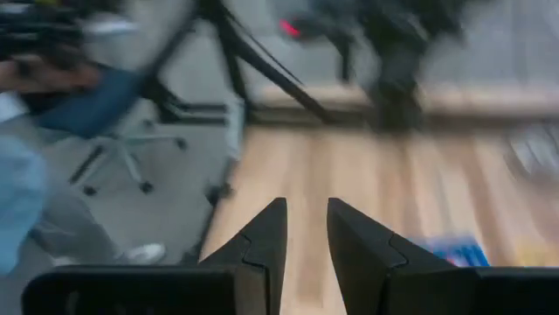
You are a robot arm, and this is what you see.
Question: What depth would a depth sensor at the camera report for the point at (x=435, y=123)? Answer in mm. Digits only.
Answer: 659

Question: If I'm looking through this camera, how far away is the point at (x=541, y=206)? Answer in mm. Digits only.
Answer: 504

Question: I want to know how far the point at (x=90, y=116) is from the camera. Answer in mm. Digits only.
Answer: 1371

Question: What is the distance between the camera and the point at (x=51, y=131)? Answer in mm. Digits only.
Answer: 1392

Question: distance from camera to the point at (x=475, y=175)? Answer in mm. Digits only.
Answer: 559

